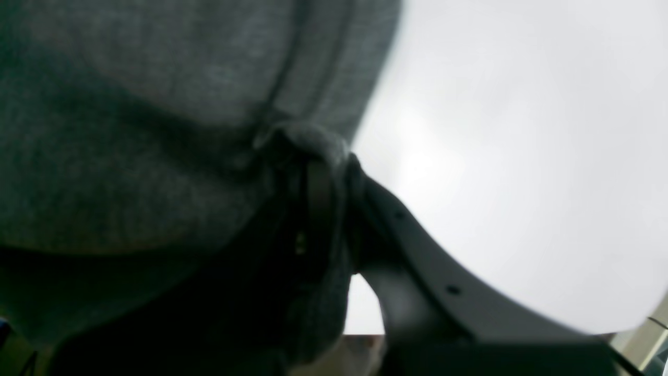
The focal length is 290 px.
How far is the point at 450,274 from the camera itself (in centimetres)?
6.4

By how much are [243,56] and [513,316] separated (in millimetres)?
125

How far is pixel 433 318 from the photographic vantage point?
5.6 cm

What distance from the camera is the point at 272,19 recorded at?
0.12m

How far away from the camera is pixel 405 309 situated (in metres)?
0.07

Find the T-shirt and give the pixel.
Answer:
[157, 105]

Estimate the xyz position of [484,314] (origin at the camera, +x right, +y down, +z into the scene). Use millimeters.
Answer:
(28, 23, 53)

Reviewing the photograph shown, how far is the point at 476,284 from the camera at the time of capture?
62 mm

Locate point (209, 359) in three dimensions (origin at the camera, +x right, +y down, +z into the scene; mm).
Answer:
(-18, 25, 41)

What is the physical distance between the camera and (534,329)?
0.163 ft

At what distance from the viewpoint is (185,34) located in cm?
12.0

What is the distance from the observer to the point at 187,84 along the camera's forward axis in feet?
0.39
